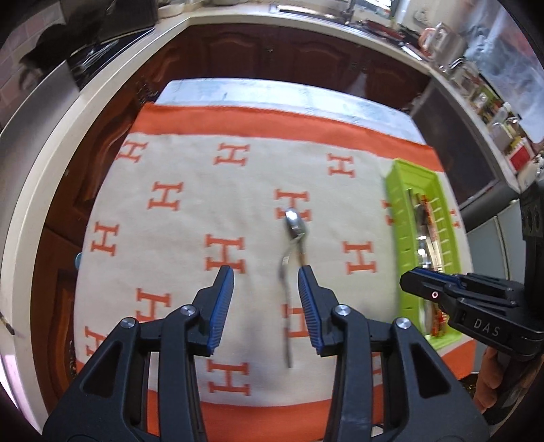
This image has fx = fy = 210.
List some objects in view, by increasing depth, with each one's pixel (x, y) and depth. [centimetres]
metal spoon: [296, 228]; 24.9 cm
white orange tablecloth: [203, 179]; 27.2 cm
green plastic basket: [404, 175]; 30.4 cm

